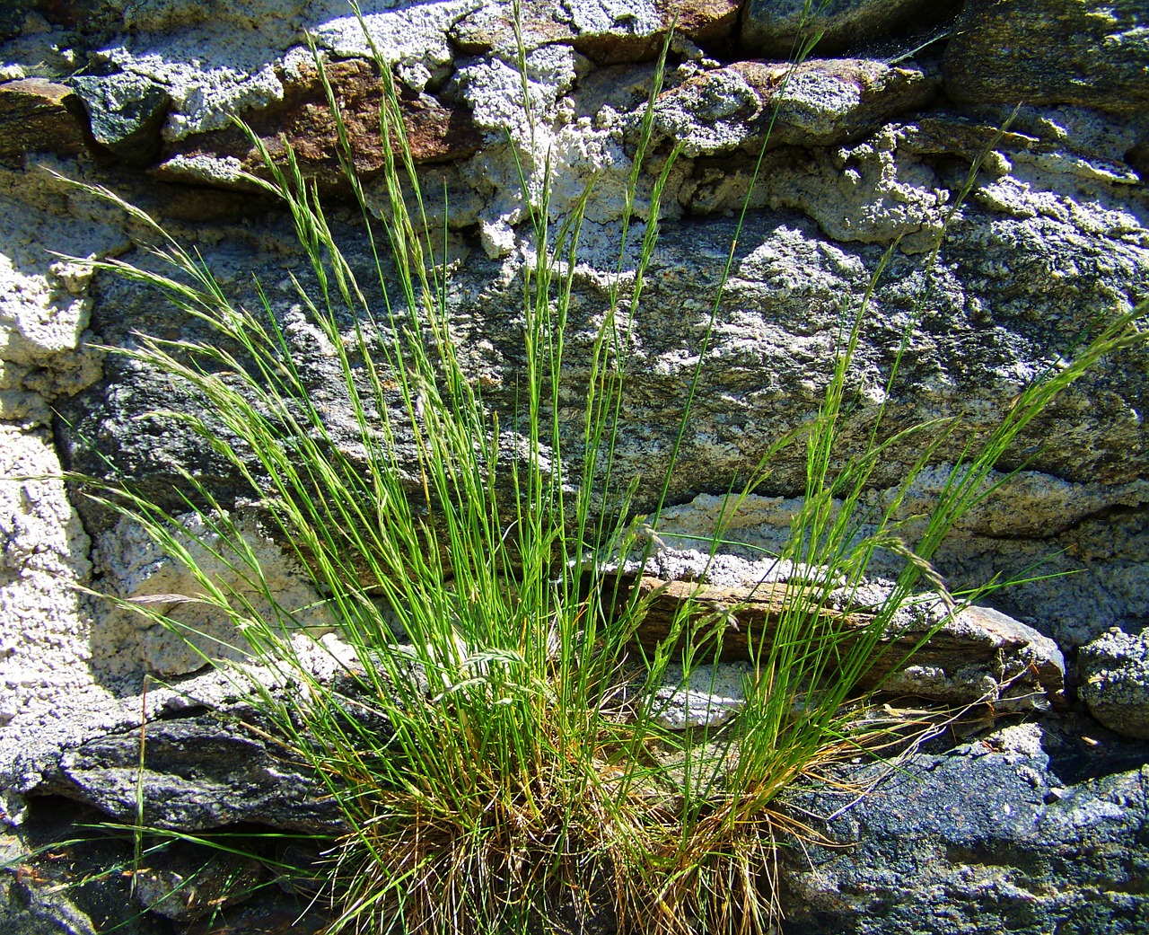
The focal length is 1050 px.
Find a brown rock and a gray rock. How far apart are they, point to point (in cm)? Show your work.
Brown rock: at (320, 134), depth: about 57.1 cm
Gray rock: at (794, 101), depth: about 55.3 cm
Difference across the image: about 25.4 cm
Depth difference = 57.1 - 55.3 = 1.8 cm
Distance = sqrt(difference across the image^2 + depth difference^2) = sqrt(25.4^2 + 1.8^2) = 25.5 cm
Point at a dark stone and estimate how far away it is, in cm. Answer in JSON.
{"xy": [193, 778], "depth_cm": 52.2}
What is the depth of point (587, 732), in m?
0.48
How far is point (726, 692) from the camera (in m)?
0.55
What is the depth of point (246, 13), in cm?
57.5
